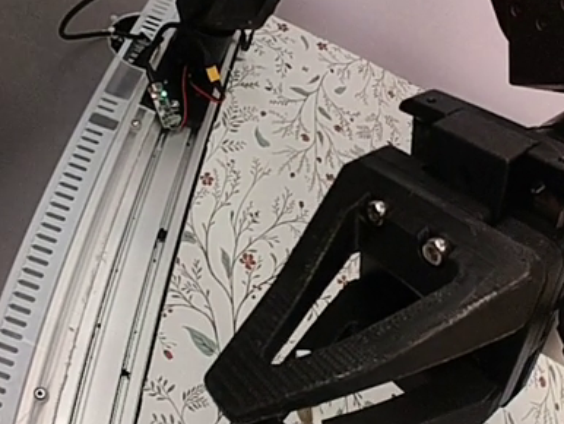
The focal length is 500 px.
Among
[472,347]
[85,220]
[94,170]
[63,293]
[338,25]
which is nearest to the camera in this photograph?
[472,347]

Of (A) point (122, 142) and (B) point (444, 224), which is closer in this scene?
(B) point (444, 224)

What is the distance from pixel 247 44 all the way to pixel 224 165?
7.22 inches

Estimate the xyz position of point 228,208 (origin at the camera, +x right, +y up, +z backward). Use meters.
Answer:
(-0.052, 0.004, -0.488)

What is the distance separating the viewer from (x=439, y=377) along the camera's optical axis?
0.140 meters

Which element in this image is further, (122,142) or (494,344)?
(122,142)

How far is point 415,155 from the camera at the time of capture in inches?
5.61

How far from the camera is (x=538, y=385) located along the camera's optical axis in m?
0.548

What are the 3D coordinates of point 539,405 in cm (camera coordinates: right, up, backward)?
(31.6, -24.5, -53.2)

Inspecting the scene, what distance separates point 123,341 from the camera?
15.01 inches

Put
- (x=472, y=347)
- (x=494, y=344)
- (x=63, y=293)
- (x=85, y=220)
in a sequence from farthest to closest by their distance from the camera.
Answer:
(x=85, y=220) > (x=63, y=293) > (x=494, y=344) > (x=472, y=347)

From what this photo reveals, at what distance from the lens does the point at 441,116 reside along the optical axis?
134 mm

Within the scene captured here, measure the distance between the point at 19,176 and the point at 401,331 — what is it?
40.2cm

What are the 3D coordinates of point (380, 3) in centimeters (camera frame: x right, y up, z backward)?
(14.4, 30.9, -68.8)

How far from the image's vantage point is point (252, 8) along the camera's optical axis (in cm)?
45.7

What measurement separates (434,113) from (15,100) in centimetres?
43.7

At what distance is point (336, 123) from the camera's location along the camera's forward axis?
0.618 m

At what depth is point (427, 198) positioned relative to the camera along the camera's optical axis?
126 mm

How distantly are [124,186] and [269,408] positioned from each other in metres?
0.380

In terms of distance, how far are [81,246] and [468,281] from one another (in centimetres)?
36.4

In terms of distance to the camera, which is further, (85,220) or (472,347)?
(85,220)

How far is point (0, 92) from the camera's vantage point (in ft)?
1.418

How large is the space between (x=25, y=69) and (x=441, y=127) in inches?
18.43
